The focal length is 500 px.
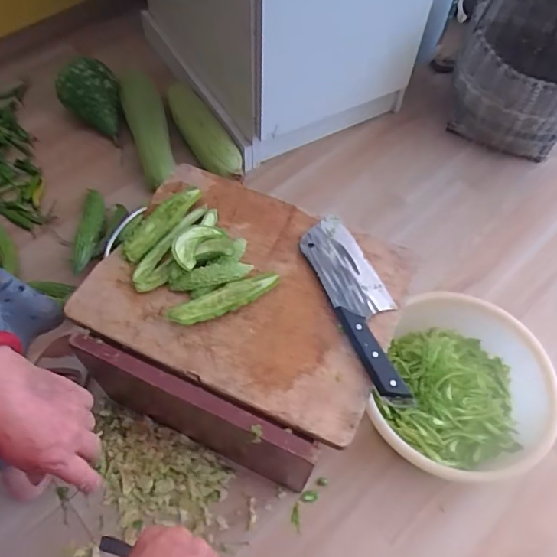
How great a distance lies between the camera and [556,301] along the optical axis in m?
0.93

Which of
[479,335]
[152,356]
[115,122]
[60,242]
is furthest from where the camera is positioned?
[115,122]

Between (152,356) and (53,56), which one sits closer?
(152,356)

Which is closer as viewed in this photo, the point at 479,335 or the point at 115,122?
the point at 479,335

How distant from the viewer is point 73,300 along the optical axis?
25.41 inches

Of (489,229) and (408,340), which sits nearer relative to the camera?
(408,340)

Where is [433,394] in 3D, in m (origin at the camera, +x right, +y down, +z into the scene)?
(0.237, 0.177, 0.766)

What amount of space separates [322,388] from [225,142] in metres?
0.59

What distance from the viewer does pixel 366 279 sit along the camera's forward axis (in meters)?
0.66

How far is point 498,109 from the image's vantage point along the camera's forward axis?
0.99 metres

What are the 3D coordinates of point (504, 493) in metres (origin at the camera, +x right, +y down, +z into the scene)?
(0.337, 0.320, 0.747)

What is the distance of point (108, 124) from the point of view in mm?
1069

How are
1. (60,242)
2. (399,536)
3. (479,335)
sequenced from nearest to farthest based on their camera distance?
1. (399,536)
2. (479,335)
3. (60,242)

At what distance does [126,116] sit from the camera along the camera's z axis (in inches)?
42.20

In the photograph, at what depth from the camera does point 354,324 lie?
24.33 inches

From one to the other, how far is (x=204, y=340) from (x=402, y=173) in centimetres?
67.3

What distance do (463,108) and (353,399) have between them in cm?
74.8

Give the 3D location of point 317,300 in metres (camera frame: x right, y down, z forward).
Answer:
(0.051, 0.029, 0.657)

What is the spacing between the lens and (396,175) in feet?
3.57

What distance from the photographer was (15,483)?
0.67 meters

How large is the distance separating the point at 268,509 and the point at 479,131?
868mm

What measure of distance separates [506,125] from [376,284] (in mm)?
584

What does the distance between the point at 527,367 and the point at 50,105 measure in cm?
112.6
